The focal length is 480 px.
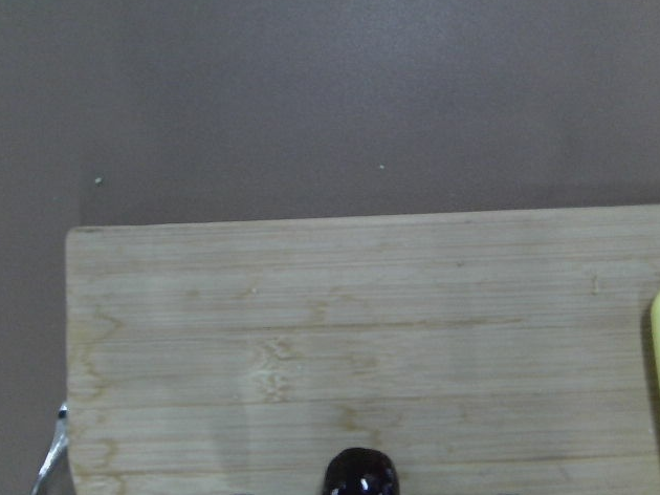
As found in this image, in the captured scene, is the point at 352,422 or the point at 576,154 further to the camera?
the point at 576,154

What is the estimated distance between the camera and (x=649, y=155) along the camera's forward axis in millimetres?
189

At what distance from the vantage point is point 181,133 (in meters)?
0.192

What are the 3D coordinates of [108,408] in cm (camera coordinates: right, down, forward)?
(-7.8, 5.7, 17.0)

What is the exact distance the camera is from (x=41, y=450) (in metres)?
0.184

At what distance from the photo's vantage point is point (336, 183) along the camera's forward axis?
0.190m

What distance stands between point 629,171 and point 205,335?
0.173 meters

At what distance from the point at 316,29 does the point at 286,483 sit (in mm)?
171

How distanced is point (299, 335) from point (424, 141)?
90mm

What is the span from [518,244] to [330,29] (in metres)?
0.111

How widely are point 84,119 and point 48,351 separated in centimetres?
9.2

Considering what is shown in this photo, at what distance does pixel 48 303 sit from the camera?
188 millimetres

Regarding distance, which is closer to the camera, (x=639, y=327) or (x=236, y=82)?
(x=639, y=327)

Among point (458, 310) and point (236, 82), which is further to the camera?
point (236, 82)

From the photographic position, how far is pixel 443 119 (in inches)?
7.52

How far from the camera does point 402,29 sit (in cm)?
19.3

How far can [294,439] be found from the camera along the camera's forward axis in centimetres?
16.9

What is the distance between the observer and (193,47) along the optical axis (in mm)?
194

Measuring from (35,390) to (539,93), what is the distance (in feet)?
0.746

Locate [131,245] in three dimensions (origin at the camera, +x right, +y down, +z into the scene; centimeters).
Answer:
(-7.1, -0.1, 17.3)

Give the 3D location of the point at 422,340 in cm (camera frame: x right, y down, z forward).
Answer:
(3.3, 3.3, 17.2)
